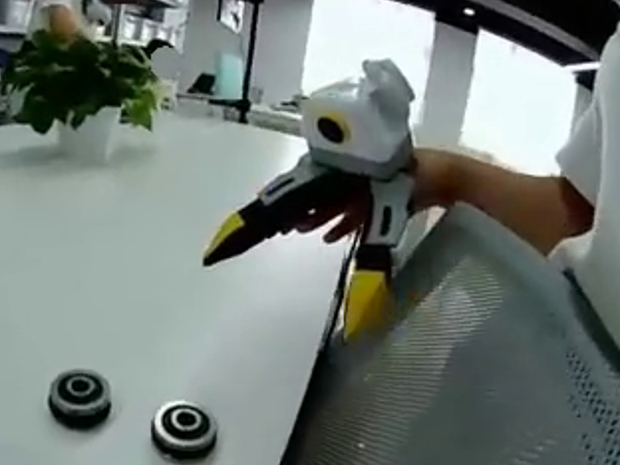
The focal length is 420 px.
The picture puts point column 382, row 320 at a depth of 357 millimetres.
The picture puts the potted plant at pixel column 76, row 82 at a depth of 749 millimetres.
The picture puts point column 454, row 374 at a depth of 236 millimetres.
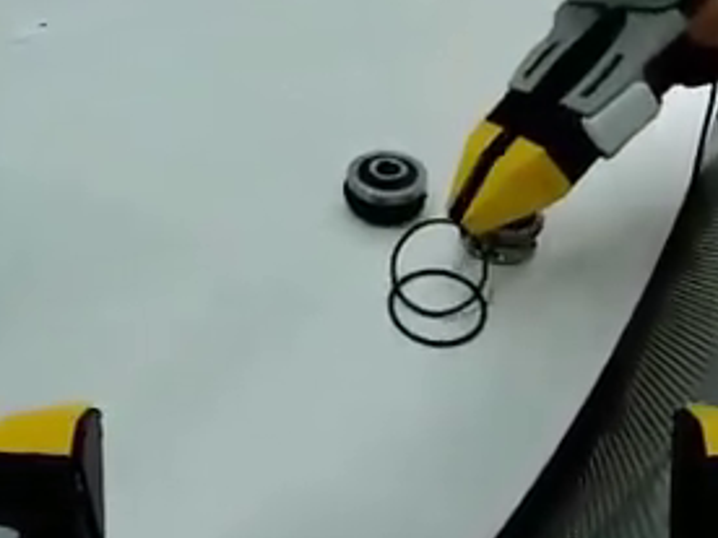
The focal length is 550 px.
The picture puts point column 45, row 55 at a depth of 423 millimetres.
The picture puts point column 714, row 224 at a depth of 269 millimetres.
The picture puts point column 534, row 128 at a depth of 226 millimetres.
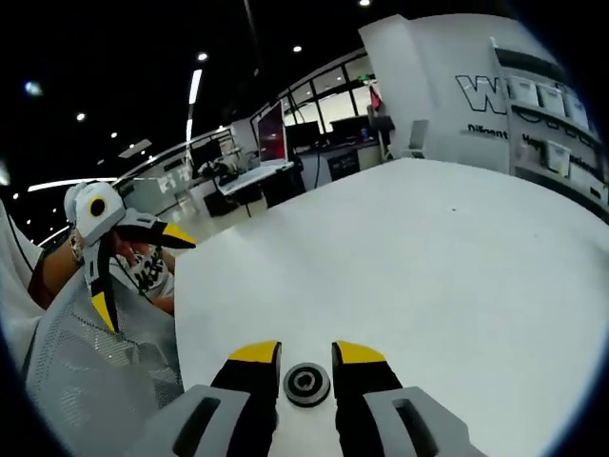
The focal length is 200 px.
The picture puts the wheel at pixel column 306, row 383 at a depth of 146 millimetres.
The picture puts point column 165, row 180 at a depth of 4027 millimetres.
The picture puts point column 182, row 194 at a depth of 4308 millimetres.
